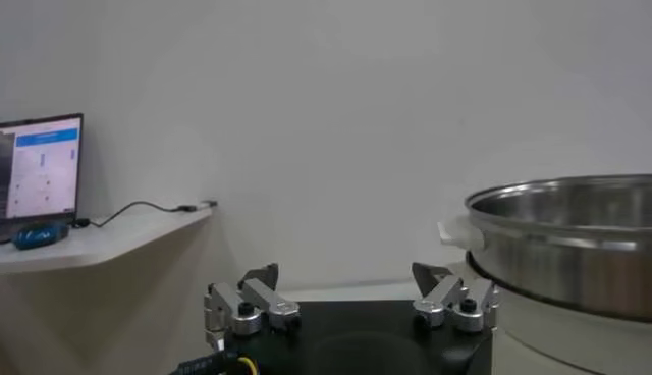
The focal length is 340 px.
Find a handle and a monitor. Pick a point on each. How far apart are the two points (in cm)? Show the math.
Handle: pixel (460, 234), depth: about 37.5 cm
Monitor: pixel (39, 142), depth: about 76.7 cm
Gap across the image: about 83.6 cm
Depth gap = 76.7 - 37.5 = 39.2 cm
Straight-line distance = sqrt(gap across the image^2 + depth gap^2) = sqrt(83.6^2 + 39.2^2) = 92.3 cm
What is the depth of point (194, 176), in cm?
75.3
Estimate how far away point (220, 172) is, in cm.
74.4
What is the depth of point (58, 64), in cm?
76.1
